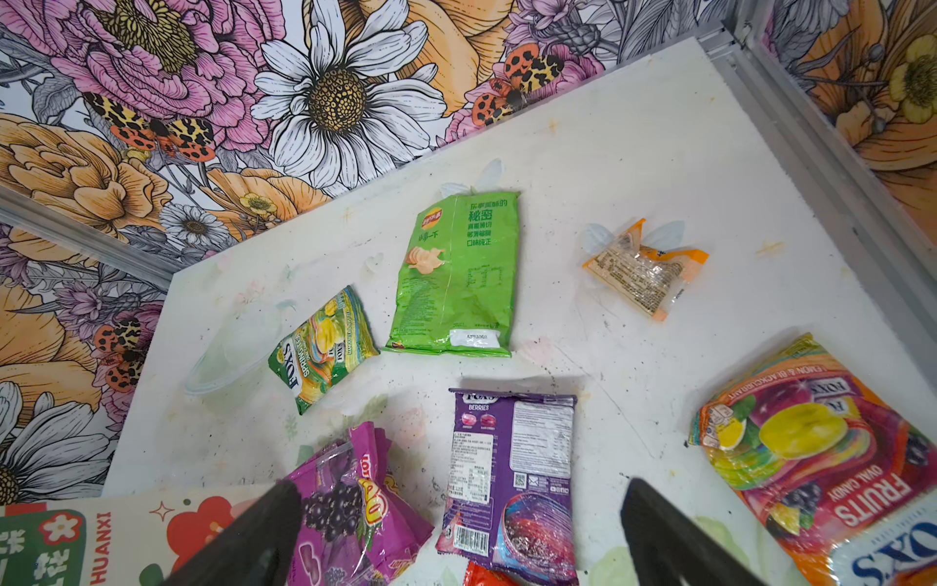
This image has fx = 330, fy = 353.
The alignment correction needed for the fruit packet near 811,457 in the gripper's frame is 25.1cm right and 10.2cm down.
